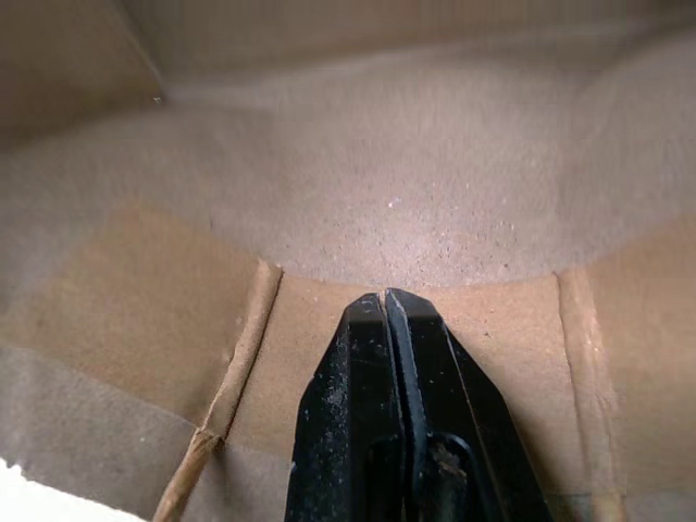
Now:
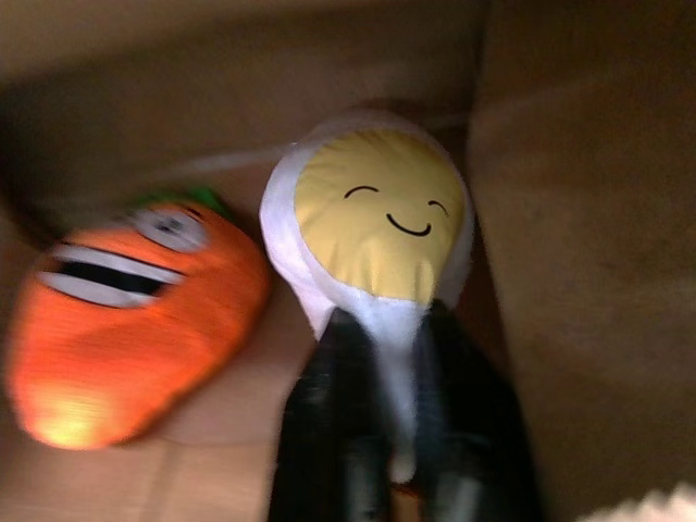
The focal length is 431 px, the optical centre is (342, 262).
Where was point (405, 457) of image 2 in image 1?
moved
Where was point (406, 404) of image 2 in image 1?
moved
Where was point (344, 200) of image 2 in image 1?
out of view
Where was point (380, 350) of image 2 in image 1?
moved
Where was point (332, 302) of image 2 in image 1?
moved
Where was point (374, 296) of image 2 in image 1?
moved
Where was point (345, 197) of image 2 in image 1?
out of view
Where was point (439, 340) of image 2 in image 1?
on the gripper
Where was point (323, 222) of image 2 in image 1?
out of view
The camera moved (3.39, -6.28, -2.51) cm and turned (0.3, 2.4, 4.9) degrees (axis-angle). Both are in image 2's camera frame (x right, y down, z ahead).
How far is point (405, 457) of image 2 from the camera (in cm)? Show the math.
Same point in image 1: it moved, so can't triangulate
Depth by eye ≈ 7.1 cm
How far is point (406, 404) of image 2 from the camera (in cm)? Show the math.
Same point in image 1: it moved, so can't triangulate
Depth by eye ≈ 7.3 cm
